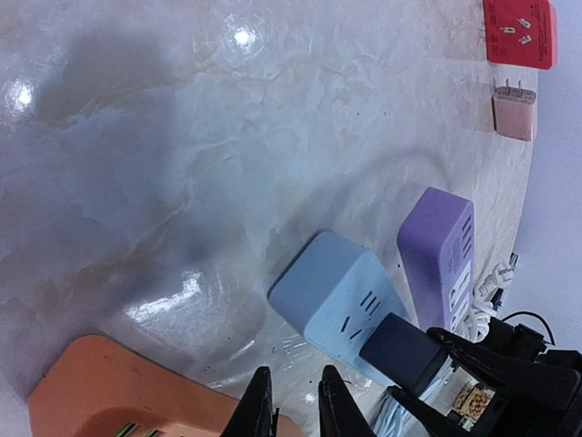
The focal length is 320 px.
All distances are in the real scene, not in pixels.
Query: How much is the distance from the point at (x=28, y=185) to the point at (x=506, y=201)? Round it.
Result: 48 cm
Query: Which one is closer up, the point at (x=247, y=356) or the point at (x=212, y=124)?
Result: The point at (x=212, y=124)
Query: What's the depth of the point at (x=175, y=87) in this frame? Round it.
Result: 8 cm
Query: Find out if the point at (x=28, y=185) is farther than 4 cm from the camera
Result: Yes
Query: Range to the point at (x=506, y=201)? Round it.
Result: 38 cm
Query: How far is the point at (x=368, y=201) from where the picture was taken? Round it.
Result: 16 cm
